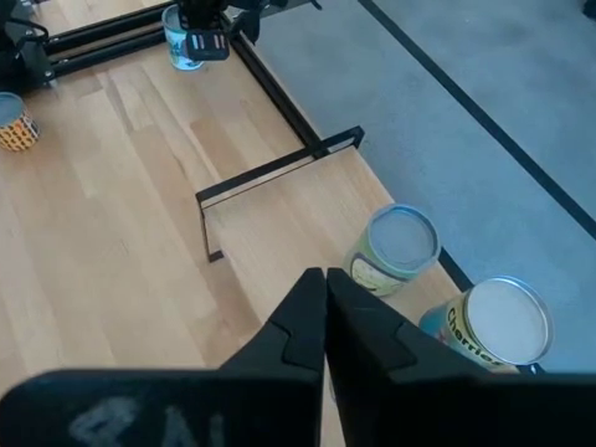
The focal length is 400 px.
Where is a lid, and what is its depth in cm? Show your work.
Location: (405, 241)
Edge pixels: (377, 212), (429, 263)
Apparent size = √((429 - 377)² + (263 - 212)²) = 73 px
True size ≈ 6.1 cm
Depth = focal length · true size / apparent size = 400 · 6.1 / 73 = 33.4 cm
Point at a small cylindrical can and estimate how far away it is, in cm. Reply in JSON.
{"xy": [4, 118], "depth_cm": 57.3}
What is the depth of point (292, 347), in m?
0.064
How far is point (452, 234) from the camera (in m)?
1.578
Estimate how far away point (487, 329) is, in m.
0.299
